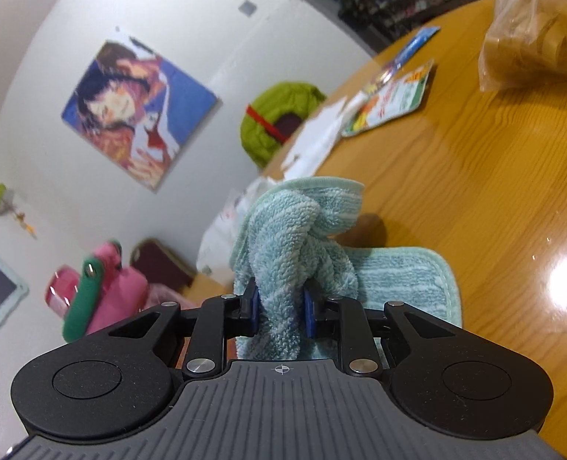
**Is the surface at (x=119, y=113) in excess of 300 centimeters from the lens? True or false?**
False.

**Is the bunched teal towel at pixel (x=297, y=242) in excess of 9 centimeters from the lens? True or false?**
True.

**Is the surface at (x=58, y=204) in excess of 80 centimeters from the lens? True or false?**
True.

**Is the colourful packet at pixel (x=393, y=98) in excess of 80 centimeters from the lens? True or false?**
False.

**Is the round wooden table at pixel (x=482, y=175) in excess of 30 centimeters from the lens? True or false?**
False.

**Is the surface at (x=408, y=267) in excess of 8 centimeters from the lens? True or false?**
True.

